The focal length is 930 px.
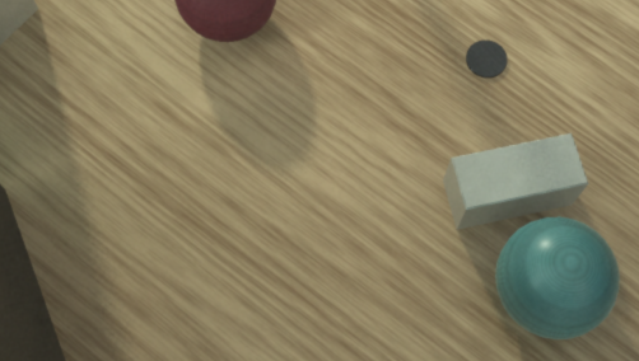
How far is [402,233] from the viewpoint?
46.9cm

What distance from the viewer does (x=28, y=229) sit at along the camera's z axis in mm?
471

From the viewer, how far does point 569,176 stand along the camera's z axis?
44.2 centimetres

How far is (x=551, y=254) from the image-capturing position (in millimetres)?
408

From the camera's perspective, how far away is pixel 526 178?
442 millimetres

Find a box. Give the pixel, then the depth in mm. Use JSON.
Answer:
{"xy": [514, 181], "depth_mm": 441}

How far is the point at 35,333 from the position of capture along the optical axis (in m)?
0.408

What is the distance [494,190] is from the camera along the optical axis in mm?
440

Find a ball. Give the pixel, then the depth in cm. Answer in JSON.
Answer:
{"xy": [558, 277], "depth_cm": 40.4}

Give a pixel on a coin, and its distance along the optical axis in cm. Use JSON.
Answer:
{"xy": [486, 59], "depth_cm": 50.0}

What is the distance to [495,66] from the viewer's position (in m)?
0.498
